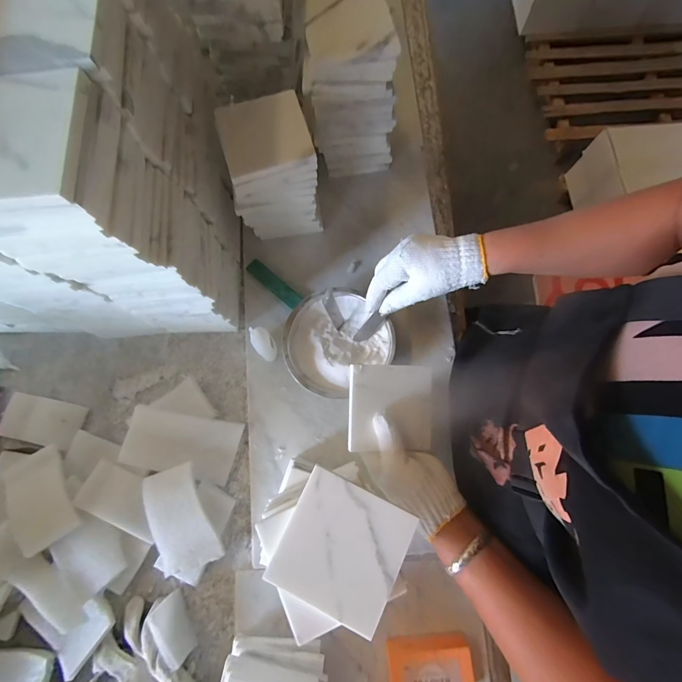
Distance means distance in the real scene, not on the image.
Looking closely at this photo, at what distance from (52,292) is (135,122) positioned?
0.190 meters

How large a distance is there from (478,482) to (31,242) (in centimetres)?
46.3

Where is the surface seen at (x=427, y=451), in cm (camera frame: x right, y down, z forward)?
(10.3, 13.2, 41.1)

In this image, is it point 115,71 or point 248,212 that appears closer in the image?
point 115,71

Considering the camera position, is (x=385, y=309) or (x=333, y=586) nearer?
(x=333, y=586)

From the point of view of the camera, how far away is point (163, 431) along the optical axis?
456mm

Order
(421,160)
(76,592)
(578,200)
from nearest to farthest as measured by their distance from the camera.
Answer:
(76,592), (421,160), (578,200)

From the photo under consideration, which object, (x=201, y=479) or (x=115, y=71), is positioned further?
(x=201, y=479)

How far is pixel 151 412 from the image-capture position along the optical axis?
46.2cm

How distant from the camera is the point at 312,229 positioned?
1.750 feet

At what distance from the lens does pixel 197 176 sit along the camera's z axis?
0.401 metres

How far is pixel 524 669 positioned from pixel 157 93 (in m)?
0.613

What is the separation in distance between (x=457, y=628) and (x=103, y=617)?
0.435 meters

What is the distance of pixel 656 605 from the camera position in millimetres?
174

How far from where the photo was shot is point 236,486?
1.543 ft

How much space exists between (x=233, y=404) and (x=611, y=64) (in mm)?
2085

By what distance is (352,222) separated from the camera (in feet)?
1.780

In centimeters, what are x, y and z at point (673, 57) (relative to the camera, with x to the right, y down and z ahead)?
(141.7, -120.8, 145.9)

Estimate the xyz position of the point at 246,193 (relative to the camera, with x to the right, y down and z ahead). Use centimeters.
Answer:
(-11.4, -17.7, 41.2)

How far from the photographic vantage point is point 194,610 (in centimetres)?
43.8

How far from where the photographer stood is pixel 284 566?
0.936 ft

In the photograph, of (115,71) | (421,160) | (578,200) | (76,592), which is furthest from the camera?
(578,200)

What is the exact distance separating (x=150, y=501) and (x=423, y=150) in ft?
2.162
